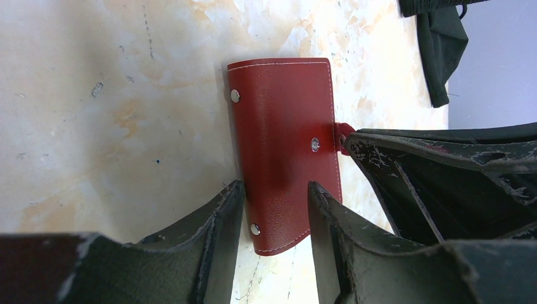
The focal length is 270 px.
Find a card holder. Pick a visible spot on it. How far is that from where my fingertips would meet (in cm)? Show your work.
Where the fingertips would meet: at (272, 187), depth ≈ 14.9 cm
Card holder: at (285, 145), depth ≈ 15.2 cm
Ahead = object depth - fingertip depth = 15.2 - 14.9 = 0.3 cm
Right of the fingertips ≈ 0.7 cm
Down from the fingertips ≈ -2.3 cm
Straight-line distance = sqrt(ahead^2 + right^2 + down^2) = sqrt(0.3^2 + 0.7^2 + (-2.3)^2) = 2.4 cm
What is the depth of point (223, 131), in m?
0.144
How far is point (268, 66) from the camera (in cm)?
14.0
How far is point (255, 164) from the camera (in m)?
0.145
